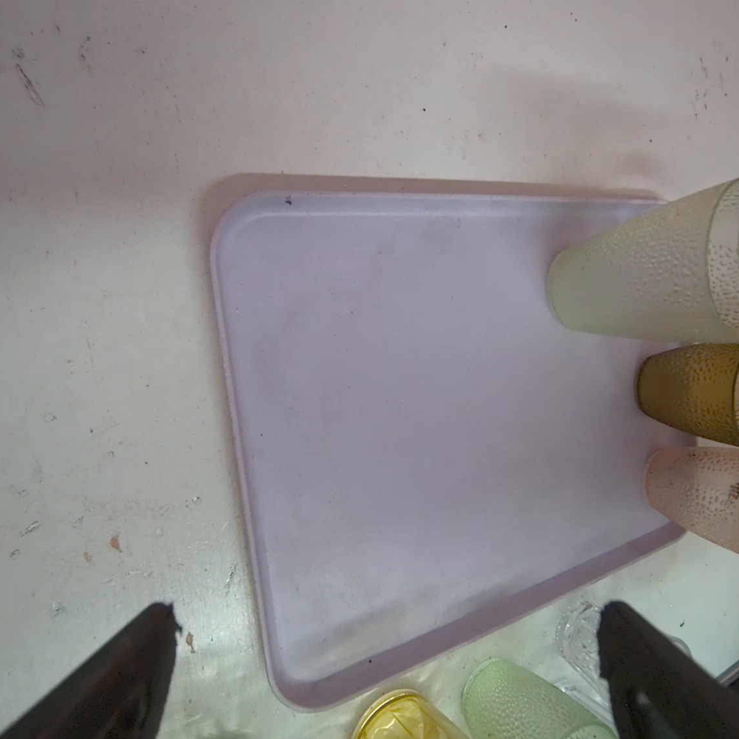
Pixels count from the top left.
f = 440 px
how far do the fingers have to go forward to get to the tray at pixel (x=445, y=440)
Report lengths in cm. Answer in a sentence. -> For the fingertips to be even with the tray at pixel (x=445, y=440), the arm must advance 17.8 cm.
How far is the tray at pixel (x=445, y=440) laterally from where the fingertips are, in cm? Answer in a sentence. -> The lateral move that lines the hand up with the tray at pixel (x=445, y=440) is 4.0 cm to the right.
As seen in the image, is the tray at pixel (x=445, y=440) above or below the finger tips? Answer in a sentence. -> The tray at pixel (x=445, y=440) appears above the finger tips in the image.
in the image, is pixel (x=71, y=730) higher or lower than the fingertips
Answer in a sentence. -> Pixel (x=71, y=730) is lower in the image.
